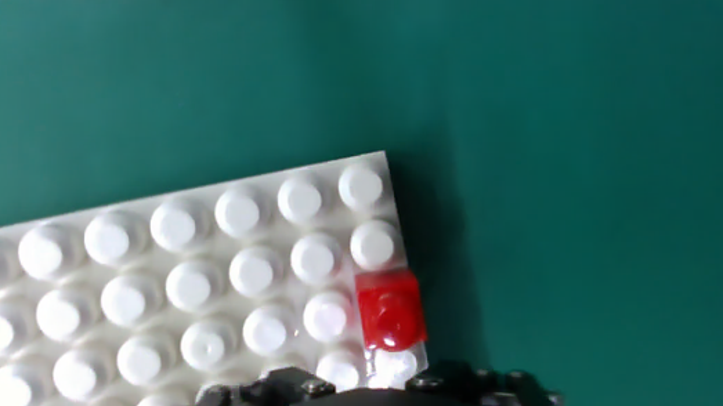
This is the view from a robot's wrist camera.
For this image, determine the depth of the surface at (527, 7).
A. 9.0 in B. 13.8 in
B
how far apart the surface at (227, 304) and the brick seen at (390, 311)
A. 6.9 in B. 24.1 in C. 3.7 in D. 12.9 in
C
How far away from the viewer does the brick seen at (390, 311) sit?
A. 3.7 in B. 6.7 in C. 21.7 in D. 12.1 in
D
